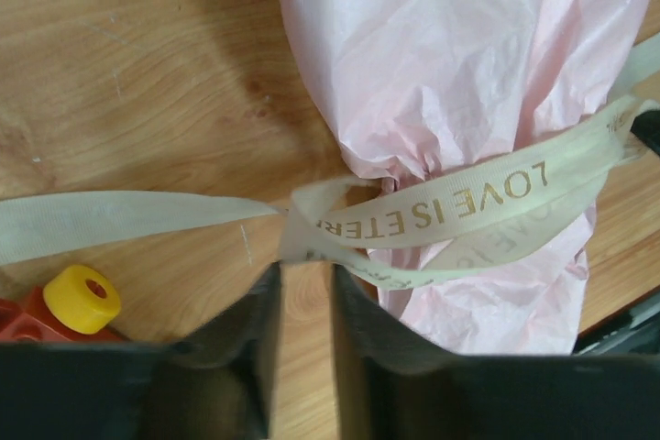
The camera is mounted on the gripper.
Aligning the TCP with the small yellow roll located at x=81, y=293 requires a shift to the left.
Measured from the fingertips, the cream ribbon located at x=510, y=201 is 3.3 inches away.
